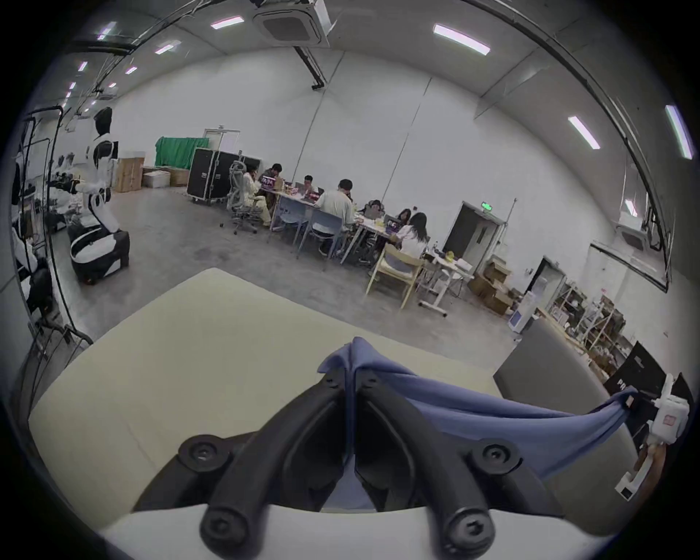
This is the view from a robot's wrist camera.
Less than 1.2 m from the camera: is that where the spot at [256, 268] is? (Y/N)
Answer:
N
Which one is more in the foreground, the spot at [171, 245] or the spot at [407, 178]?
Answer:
the spot at [171, 245]
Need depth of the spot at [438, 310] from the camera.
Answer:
2.98 m
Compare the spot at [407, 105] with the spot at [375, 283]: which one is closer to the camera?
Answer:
the spot at [375, 283]
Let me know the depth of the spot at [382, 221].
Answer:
3.60 m
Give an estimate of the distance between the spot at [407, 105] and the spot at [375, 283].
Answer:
4.94 m
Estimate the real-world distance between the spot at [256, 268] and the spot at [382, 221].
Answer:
2.33 m
